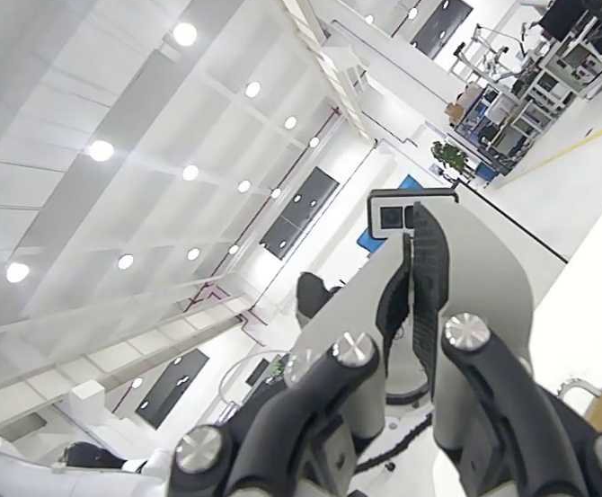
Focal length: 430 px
Along the camera's viewing axis, the spot at (554, 384) is 0.43 m out.
In the real scene, the spot at (39, 47) and the spot at (597, 404) are separated by 3.68 m, point to point.
The estimated depth of the spot at (485, 95) from the camera is 5.37 m.
Comparing how far the spot at (597, 404) and the spot at (262, 334) are from the camera, the nearer is the spot at (597, 404).
